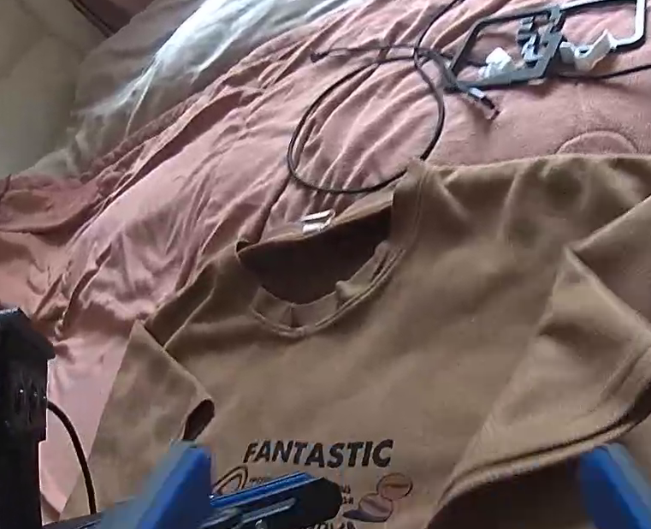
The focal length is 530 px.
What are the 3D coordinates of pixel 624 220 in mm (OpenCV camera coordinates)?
(136, -22, 220)

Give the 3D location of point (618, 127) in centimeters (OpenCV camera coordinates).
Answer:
(16.5, -8.3, 27.1)

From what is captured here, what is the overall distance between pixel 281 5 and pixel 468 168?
0.60 metres

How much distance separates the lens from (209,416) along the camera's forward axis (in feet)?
1.16

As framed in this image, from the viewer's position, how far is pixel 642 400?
15.1 cm

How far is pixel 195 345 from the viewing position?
0.41m

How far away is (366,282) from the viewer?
32.7 centimetres

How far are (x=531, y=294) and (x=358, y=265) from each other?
12.0cm

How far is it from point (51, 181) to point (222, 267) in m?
0.74

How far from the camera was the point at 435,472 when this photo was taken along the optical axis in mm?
230

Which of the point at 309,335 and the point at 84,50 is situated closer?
the point at 309,335

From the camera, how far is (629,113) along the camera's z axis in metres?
0.27

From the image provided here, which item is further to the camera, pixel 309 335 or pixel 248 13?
pixel 248 13

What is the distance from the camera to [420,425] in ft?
0.81

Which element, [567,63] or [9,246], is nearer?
[567,63]

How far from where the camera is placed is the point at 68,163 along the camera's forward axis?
3.302 ft

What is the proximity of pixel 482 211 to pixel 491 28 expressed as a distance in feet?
0.72
